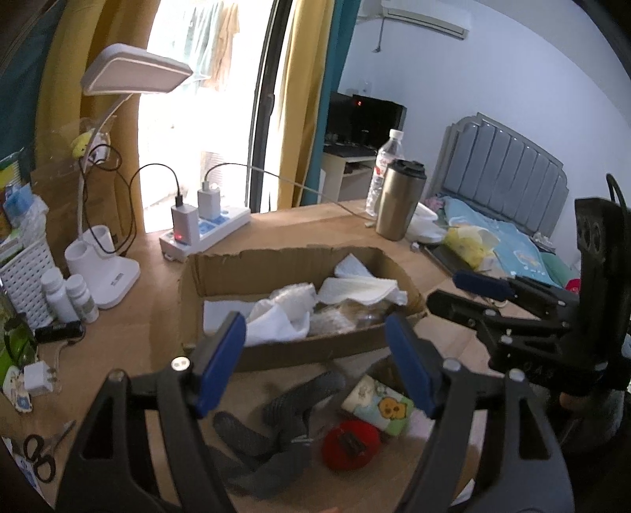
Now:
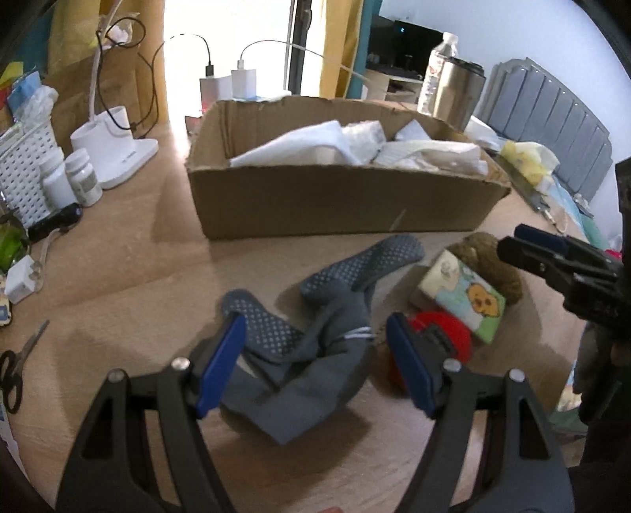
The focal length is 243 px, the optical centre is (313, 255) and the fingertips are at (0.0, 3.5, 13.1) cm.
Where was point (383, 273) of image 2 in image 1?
[315, 402]
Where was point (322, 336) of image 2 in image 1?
[278, 439]
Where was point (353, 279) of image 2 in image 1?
[295, 407]
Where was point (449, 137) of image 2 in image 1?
[382, 263]
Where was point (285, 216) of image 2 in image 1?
[249, 364]
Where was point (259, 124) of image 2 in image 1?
[223, 273]
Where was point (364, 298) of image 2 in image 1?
[303, 419]
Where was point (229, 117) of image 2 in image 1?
[199, 268]
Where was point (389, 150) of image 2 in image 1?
[327, 289]
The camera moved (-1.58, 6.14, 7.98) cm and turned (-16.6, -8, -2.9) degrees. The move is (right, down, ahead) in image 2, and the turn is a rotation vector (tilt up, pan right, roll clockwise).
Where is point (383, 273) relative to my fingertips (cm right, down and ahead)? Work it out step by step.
In image 1: (315, 402)
Lens distortion: too large to triangulate
Depth ≈ 13.1 cm
Right of the camera = (x - centre x) × depth / focal length = (383 - 313) × 13.1 / 243 = 3.8 cm
Down from the camera = (y - centre y) × depth / focal length = (273 - 255) × 13.1 / 243 = 1.0 cm
Offset = (right, down, depth) - fingertips = (3.8, 1.0, 13.1) - (0.0, 3.5, 13.1) = (3.8, -2.5, 0.0) cm
Between the fingers? no
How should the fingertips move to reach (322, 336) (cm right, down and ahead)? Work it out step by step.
In image 1: (278, 439)
Lens distortion: too large to triangulate
Depth ≈ 11.7 cm
Right of the camera = (x - centre x) × depth / focal length = (322 - 313) × 11.7 / 243 = 0.4 cm
Down from the camera = (y - centre y) × depth / focal length = (336 - 255) × 11.7 / 243 = 3.9 cm
Offset = (right, down, depth) - fingertips = (0.4, 3.9, 11.7) - (0.0, 3.5, 13.1) = (0.4, 0.4, -1.4) cm
Between the fingers? yes
